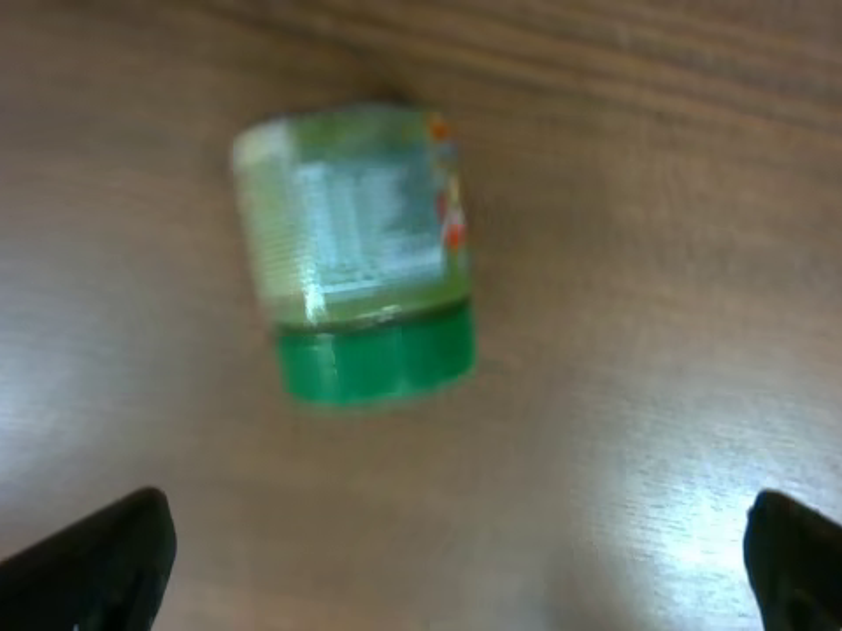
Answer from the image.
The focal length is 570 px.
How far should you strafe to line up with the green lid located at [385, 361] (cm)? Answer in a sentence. The side-to-side move that centers the gripper on the green lid located at [385, 361] is 2.0 centimetres left.
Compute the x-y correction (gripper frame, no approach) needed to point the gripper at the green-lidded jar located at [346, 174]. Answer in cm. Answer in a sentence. To line the gripper up with the green-lidded jar located at [346, 174] in its own frame, it should move 2.9 centimetres left and 4.2 centimetres up.
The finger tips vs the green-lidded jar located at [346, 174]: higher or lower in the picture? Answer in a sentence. The finger tips are lower in the picture.
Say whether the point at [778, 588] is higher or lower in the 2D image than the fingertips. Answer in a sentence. The point at [778, 588] is lower in the 2D image.
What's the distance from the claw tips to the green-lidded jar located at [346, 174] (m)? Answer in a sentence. The green-lidded jar located at [346, 174] is located 0.098 metres from the end effector's fingertips.
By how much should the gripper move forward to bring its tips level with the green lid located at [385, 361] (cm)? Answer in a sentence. Projected onto the approach axis, the distance from the fingertips to the green lid located at [385, 361] comes to 7.2 centimetres.
